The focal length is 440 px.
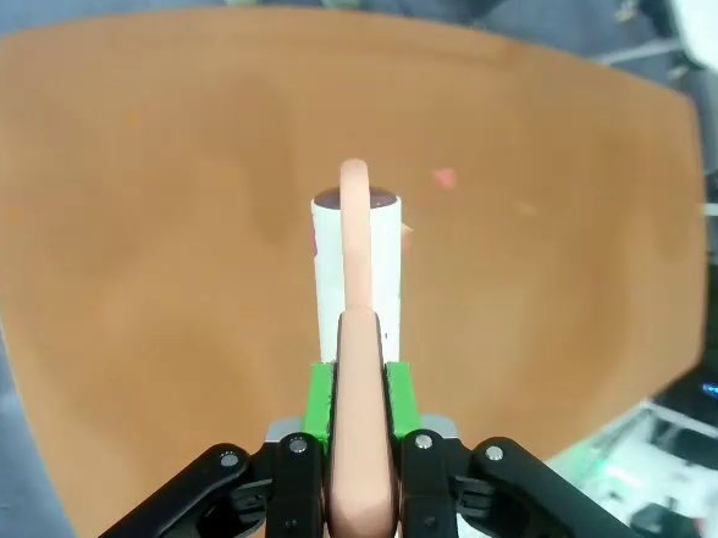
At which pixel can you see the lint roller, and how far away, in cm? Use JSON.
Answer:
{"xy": [357, 258], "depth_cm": 17.1}

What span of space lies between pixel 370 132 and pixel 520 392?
37.9 cm

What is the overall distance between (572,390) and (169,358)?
546mm

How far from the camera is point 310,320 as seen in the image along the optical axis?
0.415 m

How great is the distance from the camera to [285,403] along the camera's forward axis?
1.354ft

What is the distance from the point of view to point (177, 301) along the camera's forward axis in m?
0.363

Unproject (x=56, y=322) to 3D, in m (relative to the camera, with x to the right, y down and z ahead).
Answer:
(-0.261, 0.046, 0.319)

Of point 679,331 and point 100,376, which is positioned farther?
point 679,331

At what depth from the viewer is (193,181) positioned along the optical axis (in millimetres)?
359

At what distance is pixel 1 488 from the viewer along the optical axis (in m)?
0.937

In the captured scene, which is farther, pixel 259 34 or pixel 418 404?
pixel 418 404

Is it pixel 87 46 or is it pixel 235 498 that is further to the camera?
pixel 87 46

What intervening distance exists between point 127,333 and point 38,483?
1.187 meters

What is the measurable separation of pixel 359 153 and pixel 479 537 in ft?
2.212

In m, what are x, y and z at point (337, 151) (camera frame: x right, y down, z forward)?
(-0.020, -0.112, 0.411)

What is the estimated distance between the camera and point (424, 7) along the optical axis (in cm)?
132.1

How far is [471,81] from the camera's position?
0.470 meters

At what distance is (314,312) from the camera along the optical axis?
16.38 inches
